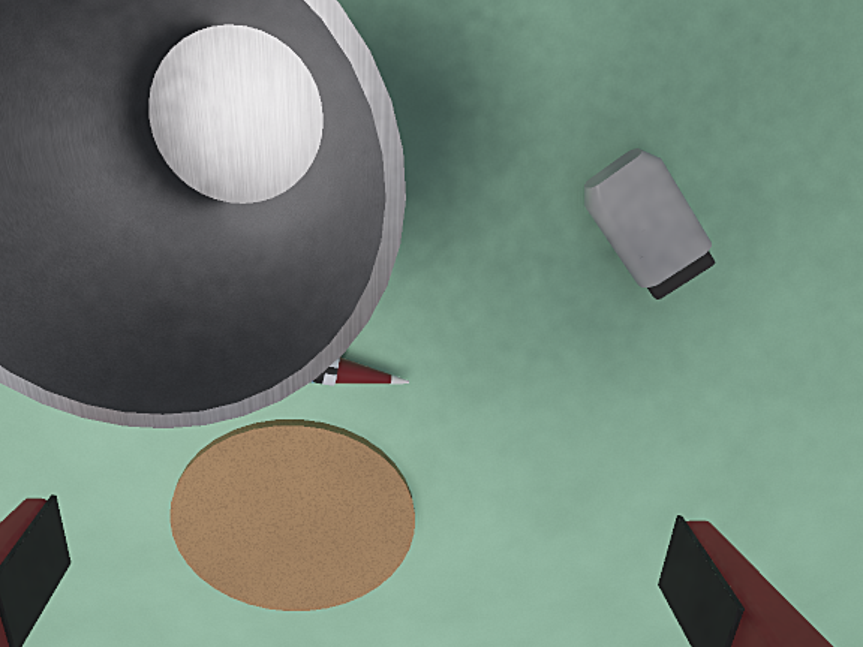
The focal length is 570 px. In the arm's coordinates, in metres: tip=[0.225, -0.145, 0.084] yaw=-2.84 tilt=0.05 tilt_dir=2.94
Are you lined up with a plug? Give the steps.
Plug: at (647, 222)
Spot straight below the gripper: (352, 291)
Offset right in the image ~ 0.092 m
Offset up in the image ~ 0.029 m
Image right, in the arm's axes = (cos(yaw), sin(yaw)) = (cos(-2.84), sin(-2.84)) = (-0.955, -0.297)
Image up, in the arm's axes = (-sin(yaw), cos(yaw)) = (0.297, -0.955)
Move = offset right * image right + offset up * image up = 0.092 * (-0.955, -0.297) + 0.029 * (0.297, -0.955) = (-0.079, -0.055) m
Goal = tip + move = (0.225, -0.145) + (-0.079, -0.055) = (0.146, -0.200) m
Length of the move = sqrt((-0.079)**2 + (-0.055)**2) = 0.096 m
Lined up (within 0.02 m)? 0.096 >= 0.02, so no
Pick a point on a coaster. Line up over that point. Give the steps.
Coaster: at (292, 515)
Spot straight below the gripper: (352, 291)
Offset right in the image ~ -0.023 m
Offset up in the image ~ -0.098 m
Image right, in the arm's axes = (cos(yaw), sin(yaw)) = (cos(-2.84), sin(-2.84)) = (-0.955, -0.297)
Image up, in the arm's axes = (-sin(yaw), cos(yaw)) = (0.297, -0.955)
Move = offset right * image right + offset up * image up = -0.023 * (-0.955, -0.297) + (-0.098) * (0.297, -0.955) = (-0.007, 0.100) m
Goal = tip + move = (0.225, -0.145) + (-0.007, 0.100) = (0.218, -0.045) m
Length of the move = sqrt((-0.007)**2 + 0.100**2) = 0.100 m
Already lined up (within 0.02 m)? 0.100 >= 0.02, so no
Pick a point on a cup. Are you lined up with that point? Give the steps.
Cup: at (120, 150)
Spot straight below the gripper: (352, 291)
Offset right in the image ~ -0.063 m
Offset up in the image ~ 0.052 m
Image right, in the arm's axes = (cos(yaw), sin(yaw)) = (cos(-2.84), sin(-2.84)) = (-0.955, -0.297)
Image up, in the arm's axes = (-sin(yaw), cos(yaw)) = (0.297, -0.955)
Move = offset right * image right + offset up * image up = -0.063 * (-0.955, -0.297) + 0.052 * (0.297, -0.955) = (0.076, -0.031) m
Goal = tip + move = (0.225, -0.145) + (0.076, -0.031) = (0.301, -0.176) m
Length of the move = sqrt(0.076**2 + (-0.031)**2) = 0.082 m
Lined up (within 0.02 m)? 0.082 >= 0.02, so no
